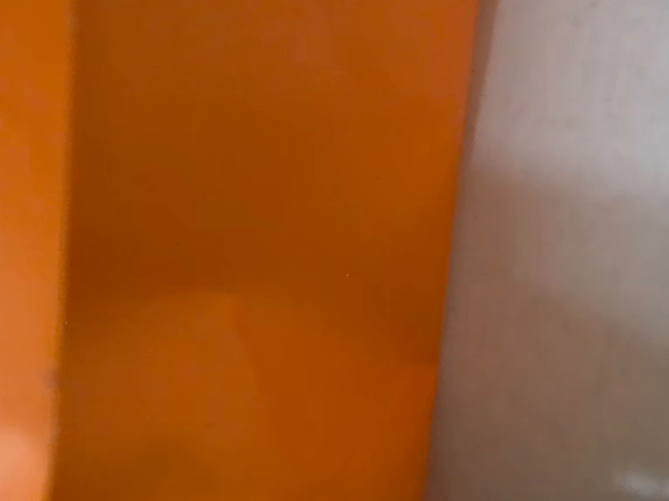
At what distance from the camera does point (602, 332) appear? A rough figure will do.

79 millimetres

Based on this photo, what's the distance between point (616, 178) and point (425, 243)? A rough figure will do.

28 millimetres

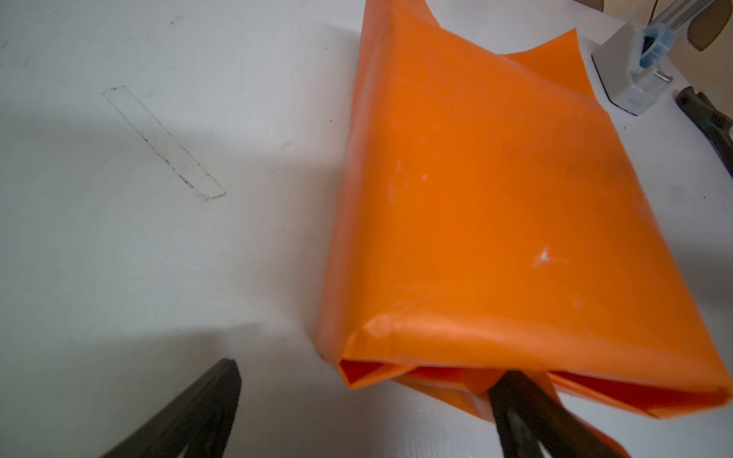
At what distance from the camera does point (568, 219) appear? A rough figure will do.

110 millimetres

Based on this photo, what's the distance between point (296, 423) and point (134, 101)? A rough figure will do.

184 millimetres

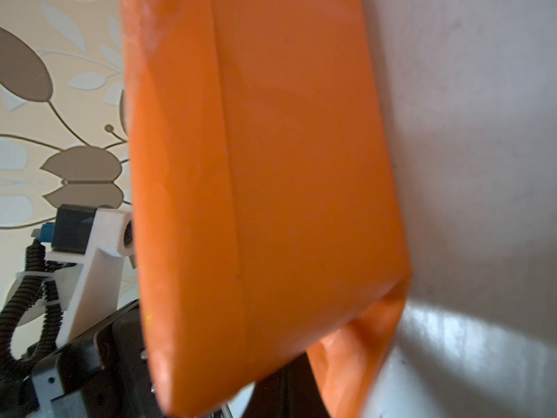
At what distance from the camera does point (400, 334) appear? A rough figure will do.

89 millimetres

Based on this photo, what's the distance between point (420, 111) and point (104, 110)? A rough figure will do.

694 millimetres

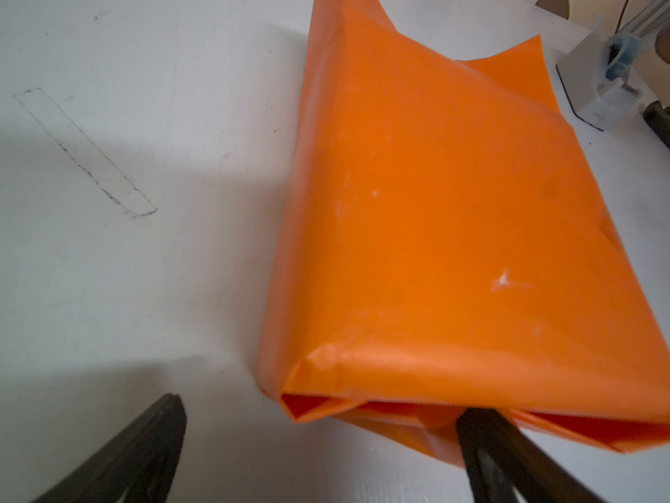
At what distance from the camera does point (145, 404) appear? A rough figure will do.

105 millimetres

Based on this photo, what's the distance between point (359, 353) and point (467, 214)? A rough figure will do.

62 millimetres

